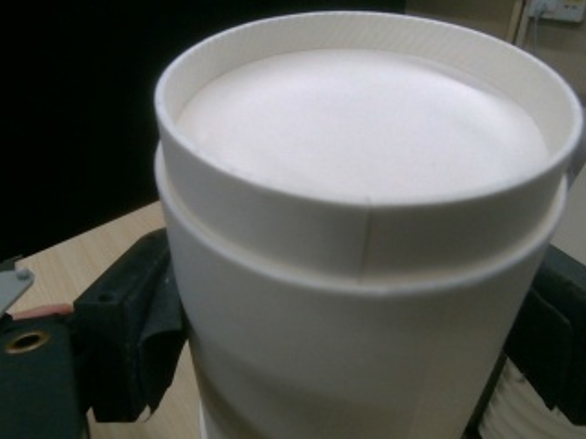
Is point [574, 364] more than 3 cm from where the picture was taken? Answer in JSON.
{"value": true}
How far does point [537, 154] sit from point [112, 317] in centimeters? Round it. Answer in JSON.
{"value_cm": 7}
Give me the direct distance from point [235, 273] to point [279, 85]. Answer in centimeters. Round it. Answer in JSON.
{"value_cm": 4}
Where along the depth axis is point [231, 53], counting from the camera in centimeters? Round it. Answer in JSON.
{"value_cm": 8}
